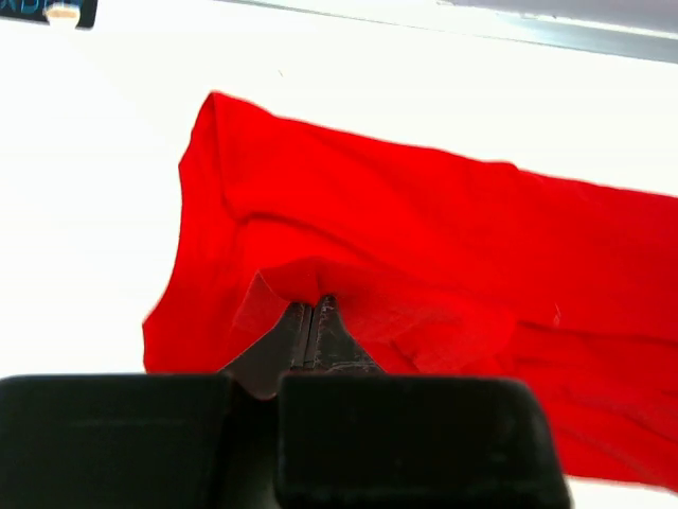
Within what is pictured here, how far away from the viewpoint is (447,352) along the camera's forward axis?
31.0cm

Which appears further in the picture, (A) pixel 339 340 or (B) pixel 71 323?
(B) pixel 71 323

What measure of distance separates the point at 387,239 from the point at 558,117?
174 millimetres

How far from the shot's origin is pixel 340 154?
32.6cm

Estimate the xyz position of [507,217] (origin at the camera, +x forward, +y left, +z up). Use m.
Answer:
(0.326, -0.139, 0.032)

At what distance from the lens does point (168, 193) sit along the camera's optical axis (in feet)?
1.065

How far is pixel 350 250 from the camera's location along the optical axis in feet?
1.057

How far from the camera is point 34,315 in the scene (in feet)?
1.043

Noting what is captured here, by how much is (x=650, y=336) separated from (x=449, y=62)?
0.268m

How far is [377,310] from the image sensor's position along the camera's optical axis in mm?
289

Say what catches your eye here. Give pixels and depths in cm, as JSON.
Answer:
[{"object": "red fabric", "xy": [424, 244], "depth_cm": 31.9}]

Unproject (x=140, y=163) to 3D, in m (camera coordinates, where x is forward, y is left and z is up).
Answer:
(0.325, 0.150, 0.074)

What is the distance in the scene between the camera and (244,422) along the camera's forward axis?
0.047m

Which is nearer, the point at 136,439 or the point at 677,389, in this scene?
the point at 136,439

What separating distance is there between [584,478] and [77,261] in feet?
1.402

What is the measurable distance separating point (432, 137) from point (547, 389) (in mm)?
216

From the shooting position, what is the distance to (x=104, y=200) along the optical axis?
0.323m
